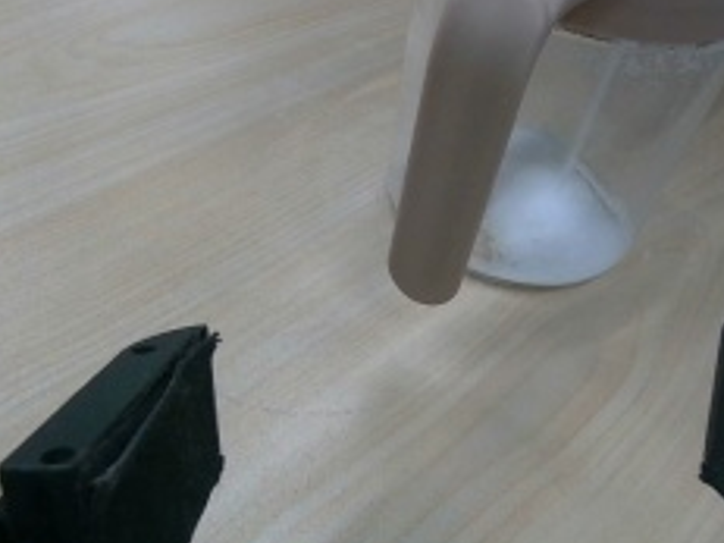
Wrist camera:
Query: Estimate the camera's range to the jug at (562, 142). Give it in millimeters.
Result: About 154 millimeters
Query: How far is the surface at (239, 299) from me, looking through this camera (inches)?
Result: About 7 inches
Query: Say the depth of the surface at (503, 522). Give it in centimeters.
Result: About 14 centimeters
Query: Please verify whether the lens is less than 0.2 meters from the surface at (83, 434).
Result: Yes
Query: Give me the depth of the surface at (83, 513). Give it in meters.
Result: About 0.07 meters
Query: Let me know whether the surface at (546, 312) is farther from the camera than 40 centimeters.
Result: No
